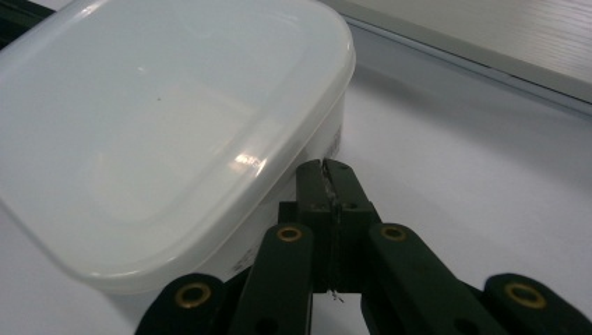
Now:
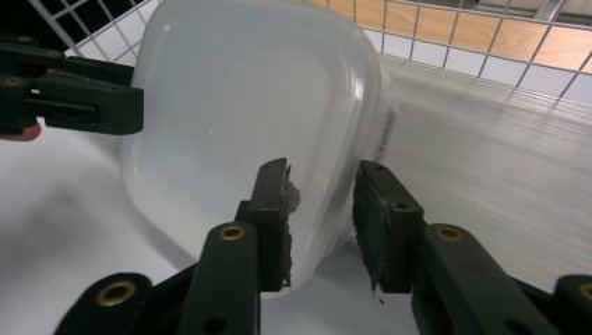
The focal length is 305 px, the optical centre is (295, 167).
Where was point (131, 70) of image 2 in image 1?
moved
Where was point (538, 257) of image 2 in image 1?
[557, 17]
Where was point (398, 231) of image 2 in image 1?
on the gripper
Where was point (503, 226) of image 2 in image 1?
[526, 0]
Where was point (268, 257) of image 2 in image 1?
on the gripper
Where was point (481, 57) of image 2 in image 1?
out of view
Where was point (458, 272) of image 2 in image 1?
on the gripper
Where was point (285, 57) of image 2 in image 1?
out of view
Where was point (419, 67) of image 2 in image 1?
out of view
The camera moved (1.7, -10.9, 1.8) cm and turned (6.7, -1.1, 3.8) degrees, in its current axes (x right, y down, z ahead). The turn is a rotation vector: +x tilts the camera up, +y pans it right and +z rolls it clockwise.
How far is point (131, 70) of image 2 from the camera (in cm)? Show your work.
Match in image 1: it moved, so can't triangulate
Depth ≈ 16.2 cm
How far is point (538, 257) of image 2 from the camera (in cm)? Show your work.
Match in image 1: (557, 17)
Lens distortion: small
Without the rotation = (557, 17) rotated by (-6.7, 1.1, -3.8) degrees = (544, 41)
Parallax in y = 41 - 257 = -216 px
Pixels from centre = 41 - 167 = -126 px
Depth = (focal length · move down - pixels from centre · move ahead) / parallax = (305 · (-10.9) - (-126) · 1.8) / (-216) = (-3324.5 - (-226.8)) / (-216) = -3097.7 / (-216) = 14.3 cm
